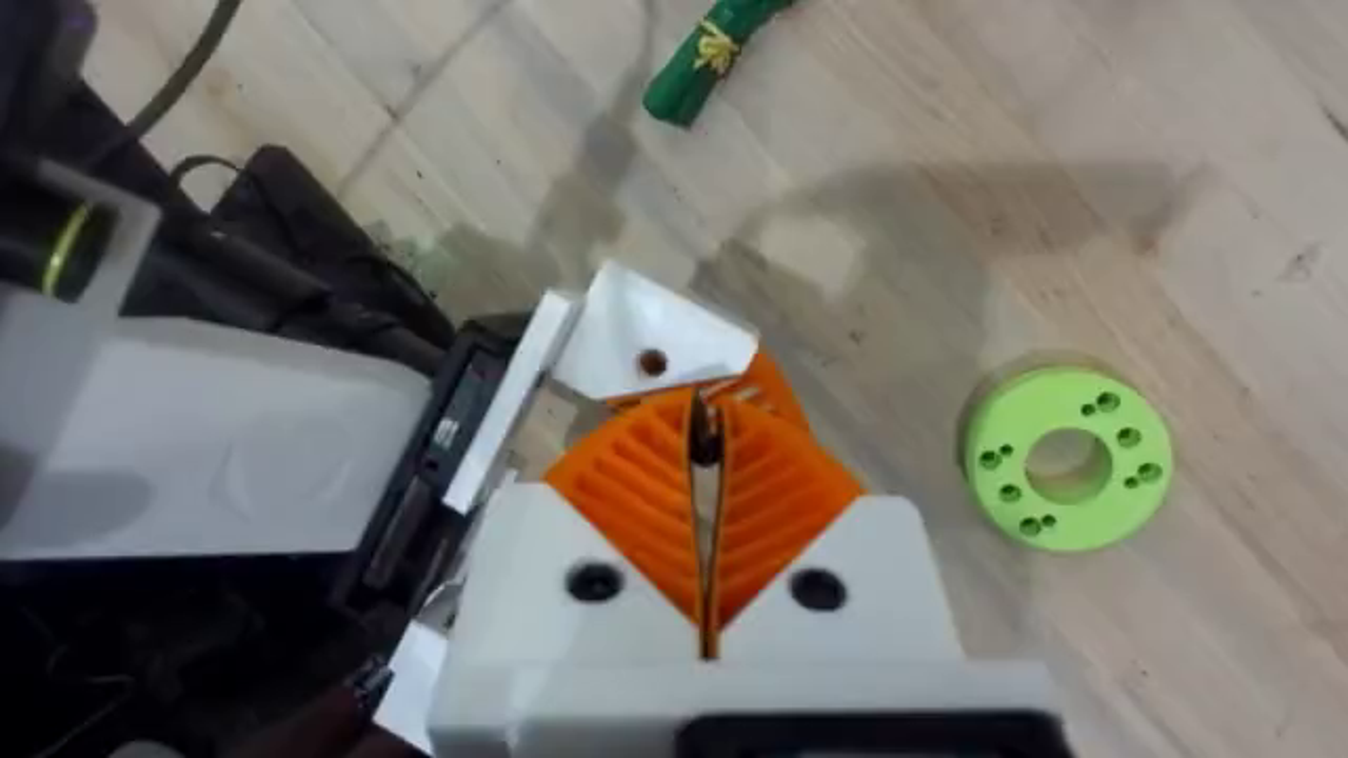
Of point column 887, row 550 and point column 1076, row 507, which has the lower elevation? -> point column 1076, row 507
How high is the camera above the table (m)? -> 0.394 metres
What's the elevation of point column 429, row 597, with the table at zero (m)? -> 0.186 metres
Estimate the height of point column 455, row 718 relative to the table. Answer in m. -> 0.335 metres
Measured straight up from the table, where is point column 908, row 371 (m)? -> 0.000 metres
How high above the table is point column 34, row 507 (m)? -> 0.282 metres
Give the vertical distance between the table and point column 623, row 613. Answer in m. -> 0.318 metres
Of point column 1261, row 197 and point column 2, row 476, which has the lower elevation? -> point column 1261, row 197
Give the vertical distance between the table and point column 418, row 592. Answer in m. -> 0.190 metres
